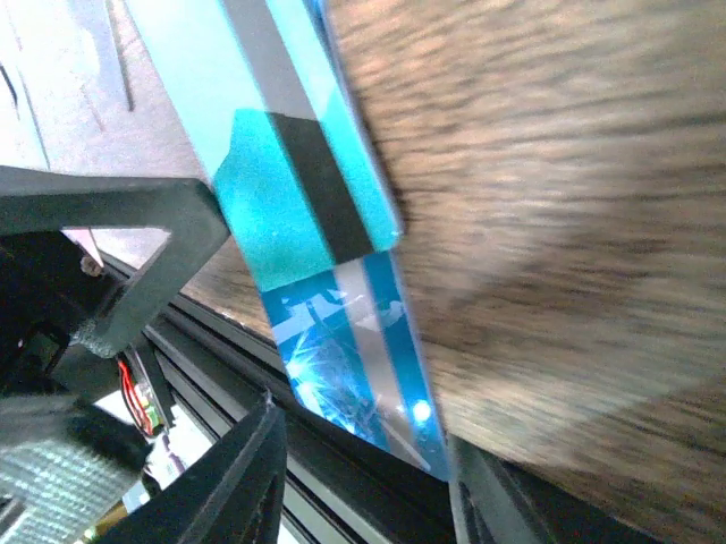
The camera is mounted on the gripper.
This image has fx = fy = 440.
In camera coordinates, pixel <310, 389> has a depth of 106 millimeters.
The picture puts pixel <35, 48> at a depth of 208 millimeters.
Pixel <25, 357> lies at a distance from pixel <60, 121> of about 157 millimeters.
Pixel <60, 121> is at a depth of 230 millimeters.
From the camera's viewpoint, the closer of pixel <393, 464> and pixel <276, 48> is pixel <276, 48>.
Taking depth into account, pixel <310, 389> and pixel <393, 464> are 31 millimeters apart.
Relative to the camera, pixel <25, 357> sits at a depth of 129 millimeters.
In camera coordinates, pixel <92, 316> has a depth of 129 millimeters.
